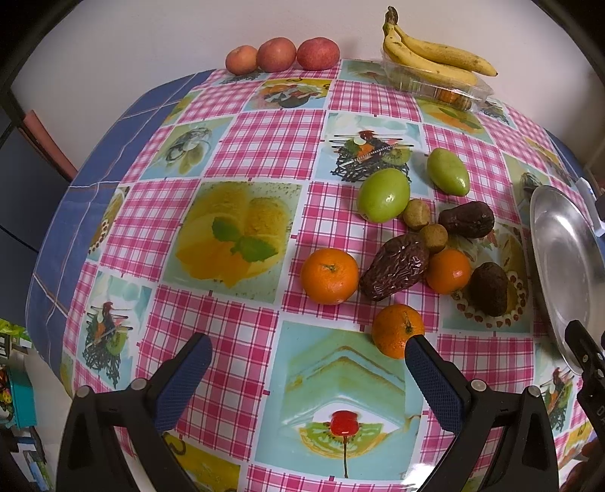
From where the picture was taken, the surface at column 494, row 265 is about 14.4 cm away.
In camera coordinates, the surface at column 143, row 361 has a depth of 16.0 cm.
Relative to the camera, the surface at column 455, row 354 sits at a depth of 14.6 cm.
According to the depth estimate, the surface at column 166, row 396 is 6.1 cm from the camera.
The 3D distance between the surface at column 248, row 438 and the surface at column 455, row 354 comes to 17.1 cm.
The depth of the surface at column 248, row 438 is 13.4 cm.
